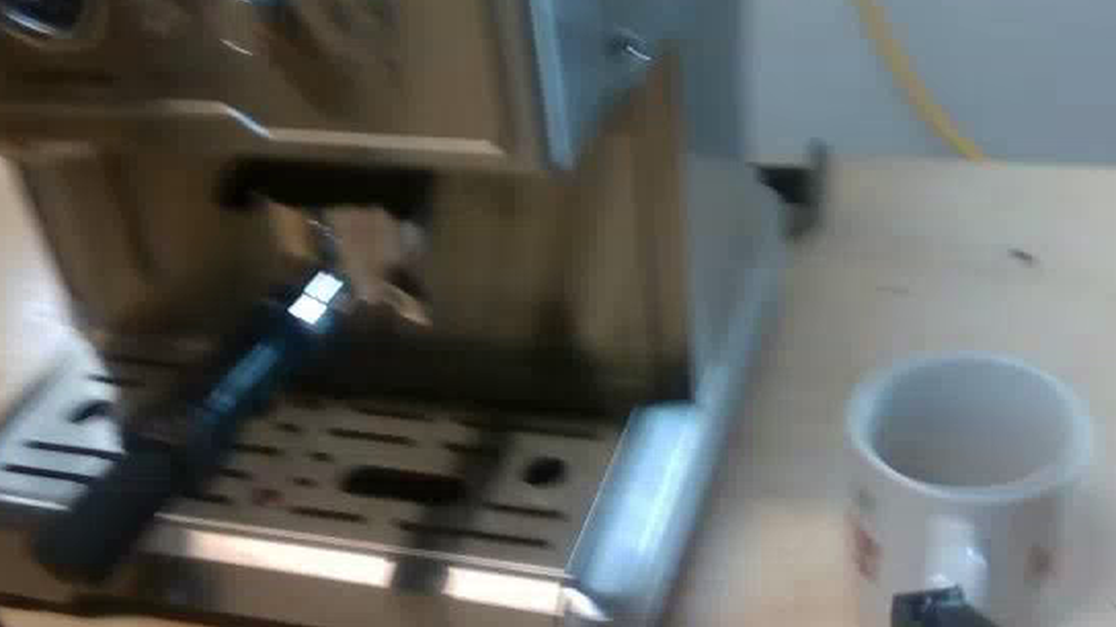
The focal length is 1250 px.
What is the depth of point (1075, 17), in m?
1.093
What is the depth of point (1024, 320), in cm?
64.3
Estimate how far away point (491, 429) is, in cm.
53.4
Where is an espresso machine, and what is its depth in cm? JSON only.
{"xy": [454, 123], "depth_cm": 35.2}
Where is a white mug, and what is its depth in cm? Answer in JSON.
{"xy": [969, 441], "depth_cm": 50.0}
